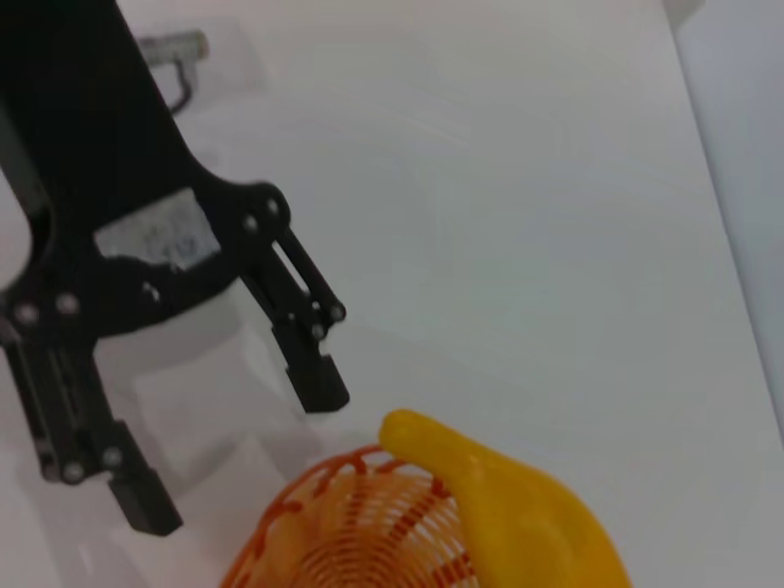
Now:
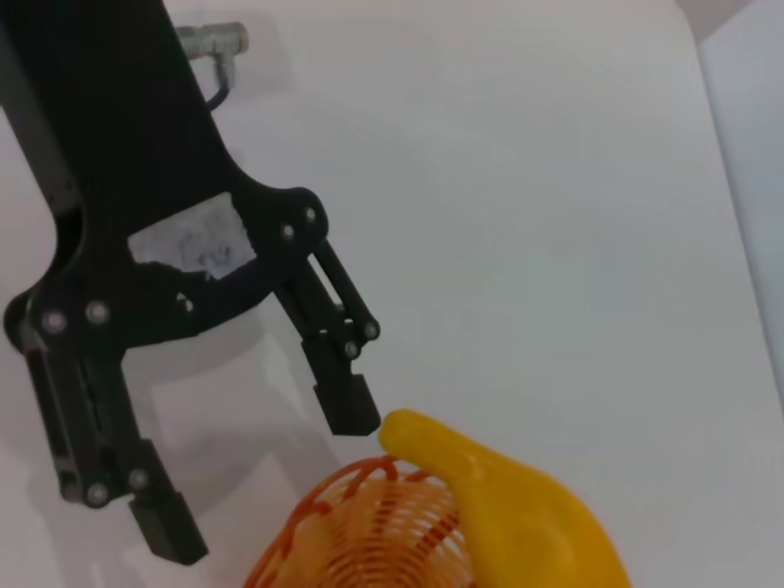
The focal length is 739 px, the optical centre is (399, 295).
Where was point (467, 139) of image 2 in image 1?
[439, 130]
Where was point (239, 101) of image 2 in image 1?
[209, 103]
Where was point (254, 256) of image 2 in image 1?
[217, 246]
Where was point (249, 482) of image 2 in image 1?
[231, 463]
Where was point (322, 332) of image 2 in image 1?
[291, 317]
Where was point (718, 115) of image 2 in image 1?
[692, 97]
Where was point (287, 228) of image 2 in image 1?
[249, 219]
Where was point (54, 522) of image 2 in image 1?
[43, 506]
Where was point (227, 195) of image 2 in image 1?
[189, 190]
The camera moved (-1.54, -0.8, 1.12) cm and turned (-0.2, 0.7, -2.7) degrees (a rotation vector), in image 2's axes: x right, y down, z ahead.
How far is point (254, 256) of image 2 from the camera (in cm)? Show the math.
Same point in image 1: (217, 246)
Lens distortion: small
Corrected for the turn = (217, 246) rotated by (0.2, -0.7, 2.7) degrees = (210, 234)
Shift in x = 210 − 254 = -44 px
Pixels from centre = 210 − 399 = -189 px
Depth = (focal length × move right − pixels from centre × move ahead) ÷ shift = (739 × (-1.54) − (-189) × 1.12) ÷ (-44) = (-1138.06 − (-211.68)) ÷ (-44) = -926.38 ÷ (-44) = 21.1 cm
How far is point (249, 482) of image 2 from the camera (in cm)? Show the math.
Same point in image 1: (231, 463)
Lens distortion: small
Corrected for the turn = (231, 463) rotated by (0.2, -0.7, 2.7) degrees = (214, 452)
Shift in x = 214 − 249 = -35 px
Pixels from centre = 214 − 399 = -185 px
Depth = (focal length × move right − pixels from centre × move ahead) ÷ shift = (739 × (-1.54) − (-185) × 1.12) ÷ (-35) = (-1138.06 − (-207.2)) ÷ (-35) = -930.86 ÷ (-35) = 26.6 cm
